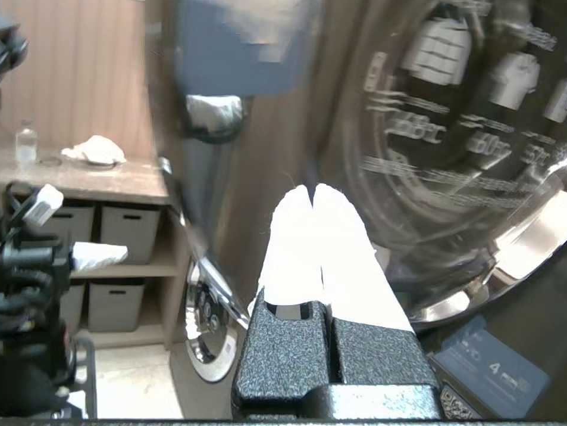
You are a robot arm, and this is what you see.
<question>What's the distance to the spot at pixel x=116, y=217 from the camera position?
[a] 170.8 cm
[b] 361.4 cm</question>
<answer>[a]</answer>
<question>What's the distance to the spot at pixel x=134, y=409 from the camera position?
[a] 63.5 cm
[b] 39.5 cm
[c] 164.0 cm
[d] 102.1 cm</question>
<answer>[c]</answer>
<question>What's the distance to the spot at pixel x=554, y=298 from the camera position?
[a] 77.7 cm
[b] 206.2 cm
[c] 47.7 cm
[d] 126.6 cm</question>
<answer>[c]</answer>
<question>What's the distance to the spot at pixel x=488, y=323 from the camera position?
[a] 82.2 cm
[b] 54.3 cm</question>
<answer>[b]</answer>
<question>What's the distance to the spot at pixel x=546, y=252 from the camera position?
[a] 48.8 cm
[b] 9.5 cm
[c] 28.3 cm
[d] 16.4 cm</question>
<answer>[a]</answer>
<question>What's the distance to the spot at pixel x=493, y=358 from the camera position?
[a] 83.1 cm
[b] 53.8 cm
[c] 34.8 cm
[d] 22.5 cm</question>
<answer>[b]</answer>
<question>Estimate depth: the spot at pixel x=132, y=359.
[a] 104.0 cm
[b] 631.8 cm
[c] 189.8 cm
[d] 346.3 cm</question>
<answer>[c]</answer>
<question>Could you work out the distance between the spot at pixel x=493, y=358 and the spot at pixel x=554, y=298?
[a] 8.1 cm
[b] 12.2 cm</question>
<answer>[b]</answer>
